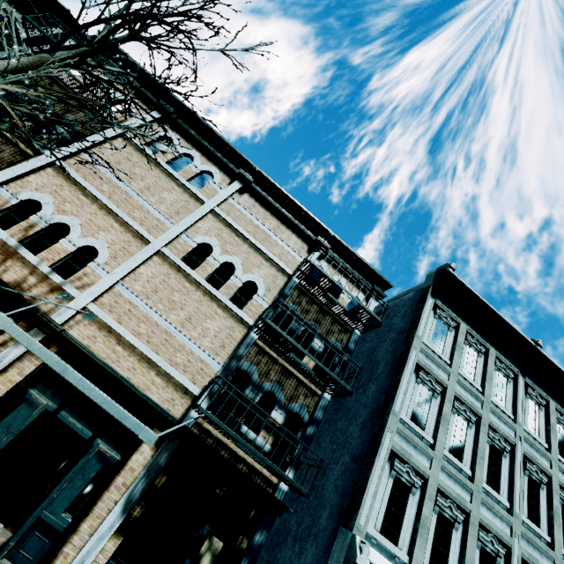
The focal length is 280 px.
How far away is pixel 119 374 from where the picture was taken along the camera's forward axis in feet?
22.2

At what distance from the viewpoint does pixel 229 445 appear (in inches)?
286

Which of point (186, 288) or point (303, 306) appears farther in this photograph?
point (303, 306)

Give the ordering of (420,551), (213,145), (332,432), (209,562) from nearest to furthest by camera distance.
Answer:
(209,562), (420,551), (332,432), (213,145)

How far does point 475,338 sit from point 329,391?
7.04 meters

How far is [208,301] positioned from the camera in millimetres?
8625

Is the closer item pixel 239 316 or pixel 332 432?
pixel 239 316

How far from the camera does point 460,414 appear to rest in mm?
9578

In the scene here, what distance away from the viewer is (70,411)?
645cm

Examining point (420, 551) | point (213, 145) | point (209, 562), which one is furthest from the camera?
point (213, 145)

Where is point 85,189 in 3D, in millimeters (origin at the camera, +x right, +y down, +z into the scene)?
(-5926, -2810, 8523)

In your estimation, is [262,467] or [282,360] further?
[282,360]

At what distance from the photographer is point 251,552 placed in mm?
6418

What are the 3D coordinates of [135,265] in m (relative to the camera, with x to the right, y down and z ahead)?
(-4.18, -0.46, 8.03)

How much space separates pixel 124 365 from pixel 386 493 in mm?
7563

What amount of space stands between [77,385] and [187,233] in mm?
6013

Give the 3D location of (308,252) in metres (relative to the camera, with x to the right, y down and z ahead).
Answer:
(1.06, -1.16, 11.12)

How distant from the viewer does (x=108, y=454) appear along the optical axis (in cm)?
635

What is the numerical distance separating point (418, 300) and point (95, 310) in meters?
11.3

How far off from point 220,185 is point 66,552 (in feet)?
34.4

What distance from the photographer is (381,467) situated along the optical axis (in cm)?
752

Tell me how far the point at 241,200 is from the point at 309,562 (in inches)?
436

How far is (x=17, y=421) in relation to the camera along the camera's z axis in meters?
6.00
